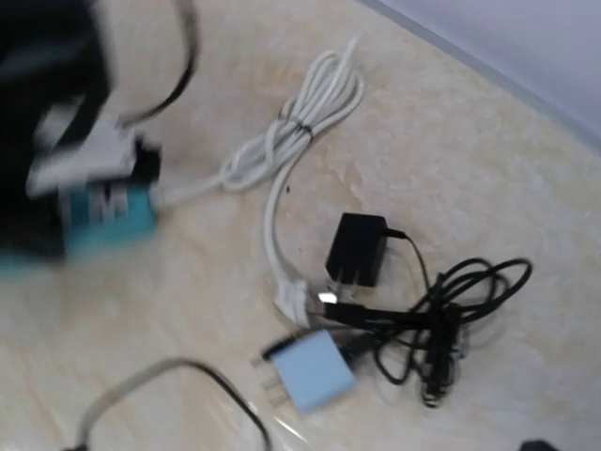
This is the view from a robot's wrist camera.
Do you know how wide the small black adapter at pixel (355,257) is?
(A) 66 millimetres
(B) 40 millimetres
B
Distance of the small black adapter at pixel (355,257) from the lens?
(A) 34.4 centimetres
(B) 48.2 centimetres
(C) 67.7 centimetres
A
